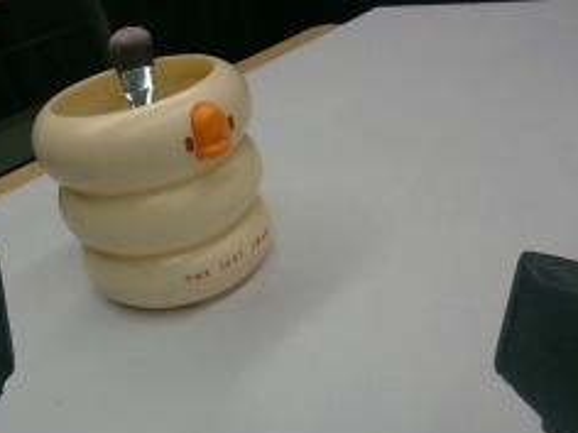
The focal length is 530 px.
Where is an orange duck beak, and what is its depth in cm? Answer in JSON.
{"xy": [209, 143], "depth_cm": 21.5}
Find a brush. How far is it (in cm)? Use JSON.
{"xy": [131, 42], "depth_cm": 26.7}
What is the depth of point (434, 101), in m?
0.410
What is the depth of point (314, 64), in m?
0.556
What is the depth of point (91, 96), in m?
0.274
